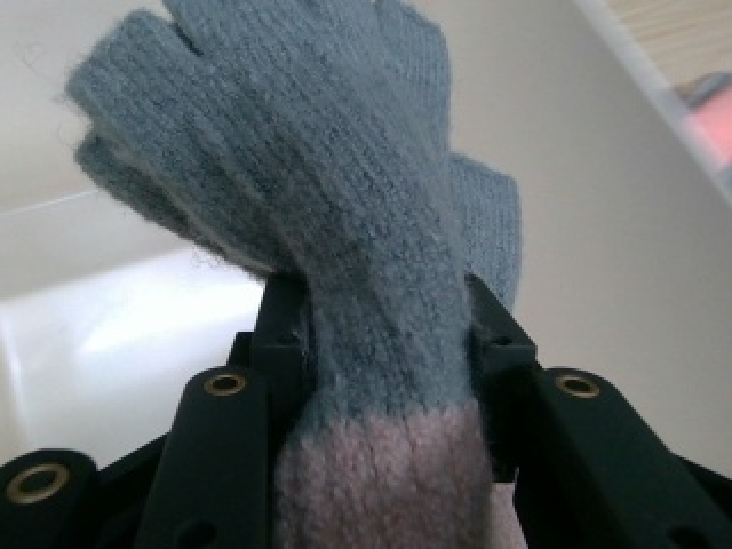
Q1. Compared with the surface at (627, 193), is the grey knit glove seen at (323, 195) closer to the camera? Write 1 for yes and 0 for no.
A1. 1

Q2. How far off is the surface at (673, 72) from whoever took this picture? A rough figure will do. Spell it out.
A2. Thirty-eight centimetres

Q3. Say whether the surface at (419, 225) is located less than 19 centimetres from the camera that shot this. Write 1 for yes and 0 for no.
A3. 1

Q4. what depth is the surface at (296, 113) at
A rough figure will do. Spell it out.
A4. Eight centimetres

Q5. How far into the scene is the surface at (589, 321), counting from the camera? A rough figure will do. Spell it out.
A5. Twenty-eight centimetres

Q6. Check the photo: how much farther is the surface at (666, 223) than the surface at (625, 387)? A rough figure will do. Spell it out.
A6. Five centimetres

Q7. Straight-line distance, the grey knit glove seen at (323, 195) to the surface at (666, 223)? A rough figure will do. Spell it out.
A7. Thirty-one centimetres

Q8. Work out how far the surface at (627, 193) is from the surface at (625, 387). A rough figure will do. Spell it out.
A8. Thirteen centimetres

